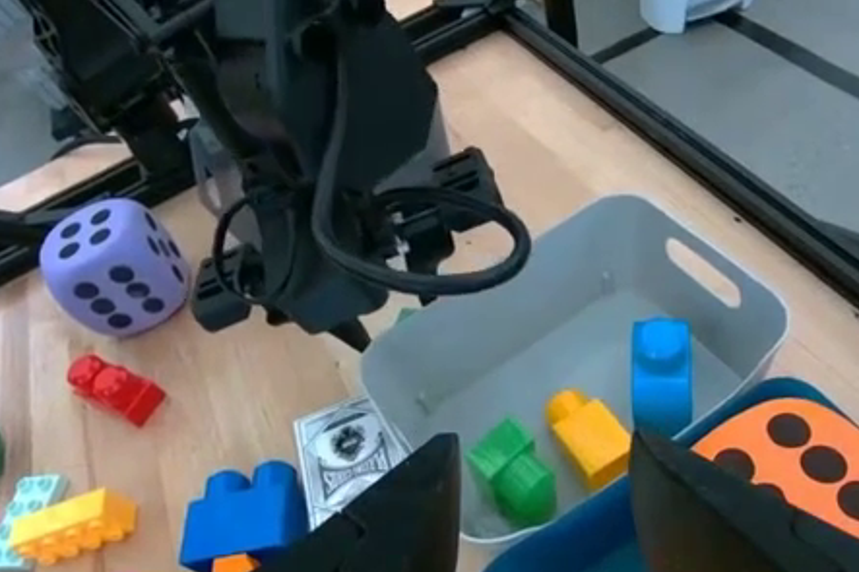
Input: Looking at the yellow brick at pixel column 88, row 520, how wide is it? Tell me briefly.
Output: The yellow brick at pixel column 88, row 520: about 3.2 centimeters.
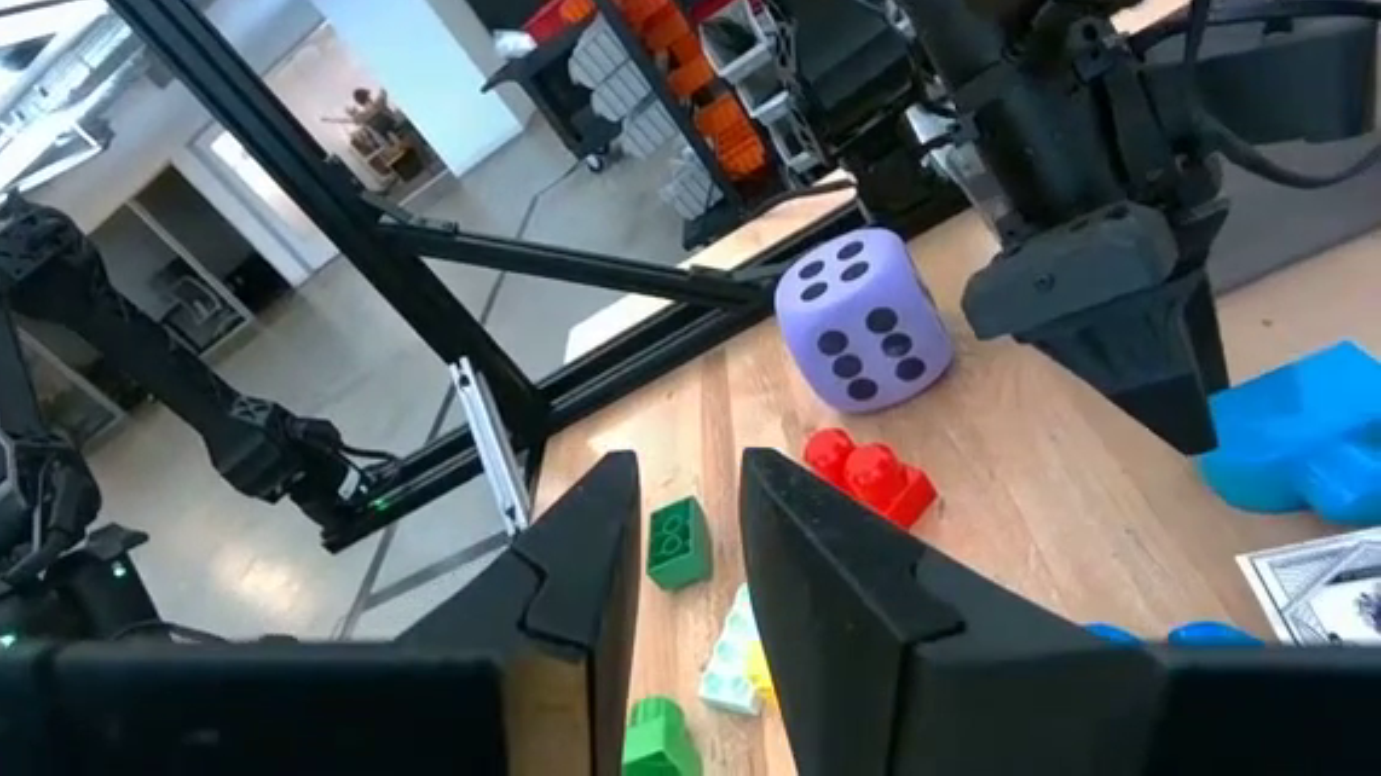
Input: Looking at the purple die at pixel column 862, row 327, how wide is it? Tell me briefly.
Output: The purple die at pixel column 862, row 327: about 7.8 centimeters.
